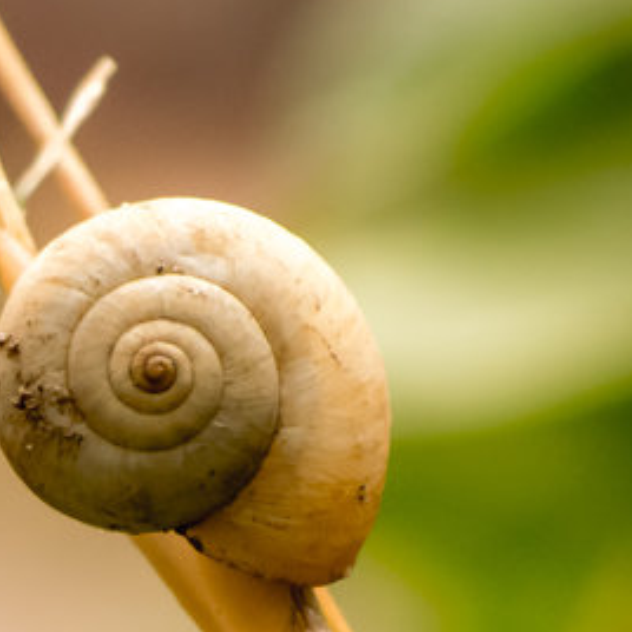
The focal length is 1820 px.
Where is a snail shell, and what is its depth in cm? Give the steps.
Position in the image: (194, 387)
Endpoints: (20, 279), (378, 501)
Span in the image = √((378 - 20)² + (501 - 279)²) = 421 px
True span ≈ 1.5 cm
Depth = focal length × true span / span in the image = 1820 × 1.5 / 421 = 6.5 cm
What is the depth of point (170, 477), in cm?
6.3
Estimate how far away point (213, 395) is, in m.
0.06
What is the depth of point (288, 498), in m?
0.07
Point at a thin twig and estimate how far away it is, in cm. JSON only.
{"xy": [20, 83], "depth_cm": 7.2}
